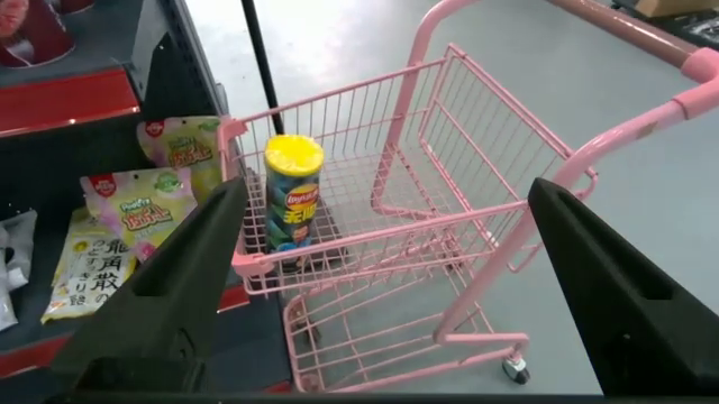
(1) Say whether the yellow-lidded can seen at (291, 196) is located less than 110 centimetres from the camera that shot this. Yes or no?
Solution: yes
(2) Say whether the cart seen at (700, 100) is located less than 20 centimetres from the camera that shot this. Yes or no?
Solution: no
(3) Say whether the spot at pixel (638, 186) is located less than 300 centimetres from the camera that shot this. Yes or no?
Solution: yes
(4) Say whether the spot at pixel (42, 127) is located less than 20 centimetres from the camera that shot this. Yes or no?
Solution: no
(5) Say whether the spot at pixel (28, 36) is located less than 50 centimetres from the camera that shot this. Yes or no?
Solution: yes
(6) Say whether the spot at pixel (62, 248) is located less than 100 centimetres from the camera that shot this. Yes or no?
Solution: yes
